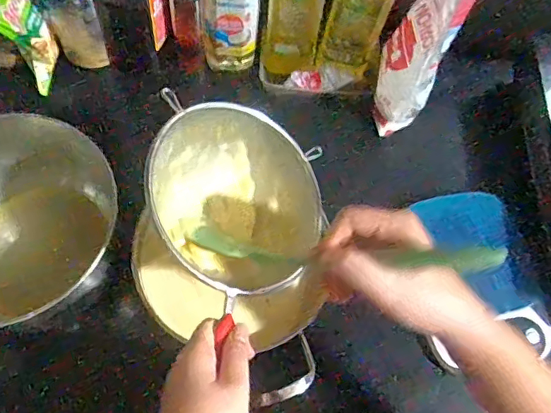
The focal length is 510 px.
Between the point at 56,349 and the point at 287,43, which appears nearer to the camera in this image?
the point at 56,349

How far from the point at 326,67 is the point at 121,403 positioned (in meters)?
0.498

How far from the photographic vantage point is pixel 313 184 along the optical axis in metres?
0.505

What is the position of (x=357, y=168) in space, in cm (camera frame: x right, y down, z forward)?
(11.8, -5.7, 74.2)

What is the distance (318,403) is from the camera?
0.497m

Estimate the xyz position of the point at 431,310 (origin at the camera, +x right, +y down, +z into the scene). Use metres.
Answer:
(0.105, 0.070, 0.362)

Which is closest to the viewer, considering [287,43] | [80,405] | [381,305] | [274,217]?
[381,305]

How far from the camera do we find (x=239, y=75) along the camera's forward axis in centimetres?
71.7

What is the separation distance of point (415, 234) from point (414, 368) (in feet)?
0.541

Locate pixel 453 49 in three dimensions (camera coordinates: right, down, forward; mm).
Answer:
(236, -211, 680)

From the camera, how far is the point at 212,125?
48.1cm

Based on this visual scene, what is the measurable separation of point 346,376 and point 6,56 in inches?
23.78

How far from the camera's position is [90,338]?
0.609 metres

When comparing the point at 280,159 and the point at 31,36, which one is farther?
the point at 31,36

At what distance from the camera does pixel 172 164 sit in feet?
1.557

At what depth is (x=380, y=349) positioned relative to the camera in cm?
49.2

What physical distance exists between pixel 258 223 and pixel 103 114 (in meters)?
0.361

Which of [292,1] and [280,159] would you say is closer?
[280,159]

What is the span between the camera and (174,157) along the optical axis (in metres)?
0.471

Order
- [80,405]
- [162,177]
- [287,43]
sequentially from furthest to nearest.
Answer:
[287,43] > [80,405] > [162,177]

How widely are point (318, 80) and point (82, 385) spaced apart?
0.493m

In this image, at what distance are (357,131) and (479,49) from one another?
0.604 feet

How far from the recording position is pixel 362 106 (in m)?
0.706
